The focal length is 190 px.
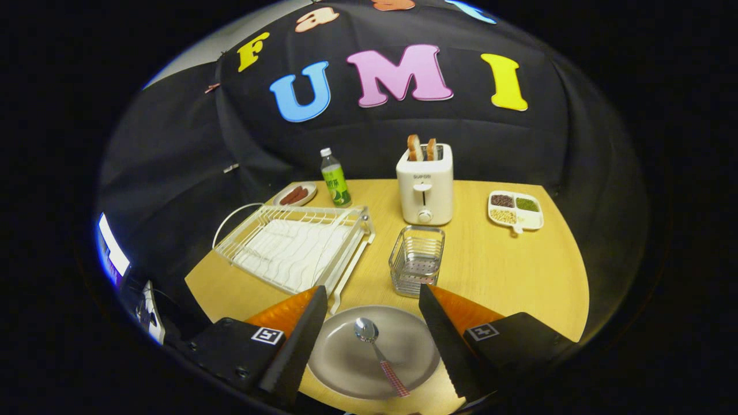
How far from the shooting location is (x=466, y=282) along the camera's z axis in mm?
293

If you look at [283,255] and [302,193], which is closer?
[283,255]

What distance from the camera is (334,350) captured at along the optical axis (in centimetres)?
22.1

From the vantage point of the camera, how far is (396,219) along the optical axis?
496mm

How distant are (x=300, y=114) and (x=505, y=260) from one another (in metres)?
0.92

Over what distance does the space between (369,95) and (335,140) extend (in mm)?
264

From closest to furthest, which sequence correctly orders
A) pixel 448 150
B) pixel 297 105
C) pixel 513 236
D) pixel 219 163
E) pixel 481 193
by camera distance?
1. pixel 513 236
2. pixel 448 150
3. pixel 481 193
4. pixel 297 105
5. pixel 219 163

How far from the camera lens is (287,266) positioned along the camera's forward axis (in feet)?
1.33

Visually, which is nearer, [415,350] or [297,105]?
[415,350]

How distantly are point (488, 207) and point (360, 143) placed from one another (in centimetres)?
54.7

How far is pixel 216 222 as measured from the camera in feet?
2.79

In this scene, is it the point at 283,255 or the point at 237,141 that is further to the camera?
the point at 237,141

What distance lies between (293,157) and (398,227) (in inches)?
27.49

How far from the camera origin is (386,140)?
67.0 cm

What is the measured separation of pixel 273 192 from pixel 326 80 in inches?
32.39

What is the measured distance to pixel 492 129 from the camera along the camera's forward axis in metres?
0.52

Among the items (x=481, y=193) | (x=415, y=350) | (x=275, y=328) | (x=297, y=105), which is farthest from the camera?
(x=297, y=105)

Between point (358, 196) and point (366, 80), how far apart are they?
1.651 ft

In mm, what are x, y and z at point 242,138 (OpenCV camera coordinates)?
(-778, -519, 817)

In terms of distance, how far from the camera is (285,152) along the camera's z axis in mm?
831

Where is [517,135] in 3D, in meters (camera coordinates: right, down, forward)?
(0.539, -0.348, 0.494)

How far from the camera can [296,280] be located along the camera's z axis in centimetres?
36.5

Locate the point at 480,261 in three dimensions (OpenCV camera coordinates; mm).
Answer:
(209, 104, 322)
